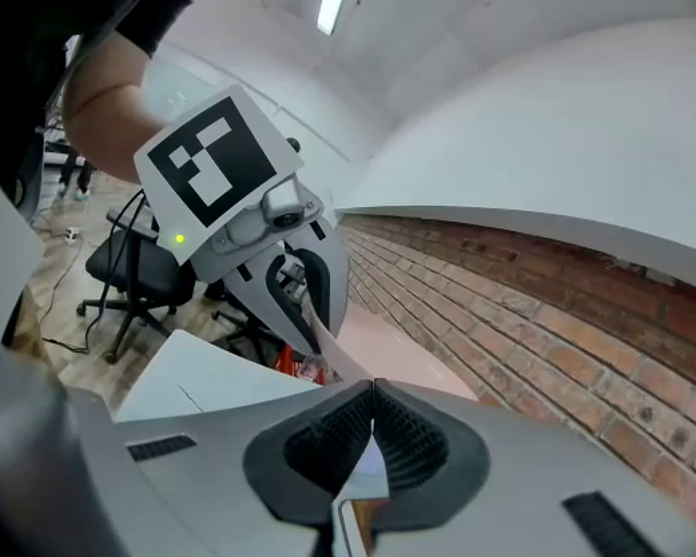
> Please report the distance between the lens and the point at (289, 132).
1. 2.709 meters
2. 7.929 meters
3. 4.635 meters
1
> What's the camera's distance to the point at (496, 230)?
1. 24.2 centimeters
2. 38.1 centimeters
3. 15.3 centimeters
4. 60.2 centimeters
4
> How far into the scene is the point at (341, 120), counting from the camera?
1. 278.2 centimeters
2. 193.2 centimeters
1
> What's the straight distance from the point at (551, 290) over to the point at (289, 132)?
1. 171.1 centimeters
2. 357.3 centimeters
2
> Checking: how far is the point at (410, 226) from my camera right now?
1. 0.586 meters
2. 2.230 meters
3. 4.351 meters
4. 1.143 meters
4
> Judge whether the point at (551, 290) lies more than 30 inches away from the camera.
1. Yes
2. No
2
